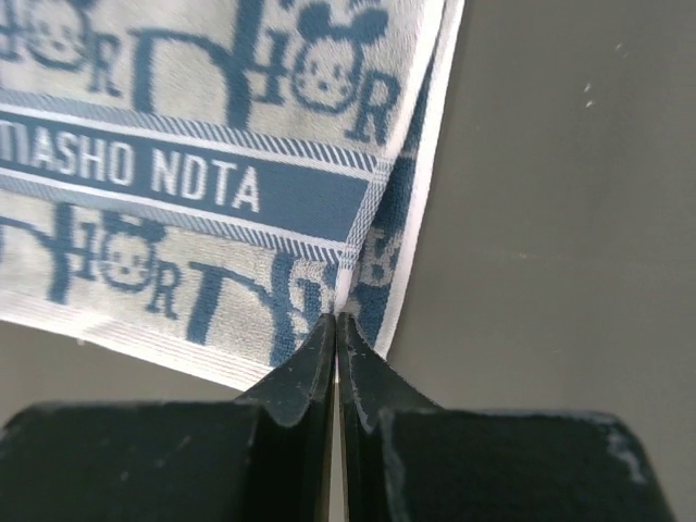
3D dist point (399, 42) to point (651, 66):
83 mm
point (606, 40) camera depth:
139 mm
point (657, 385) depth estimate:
163 mm
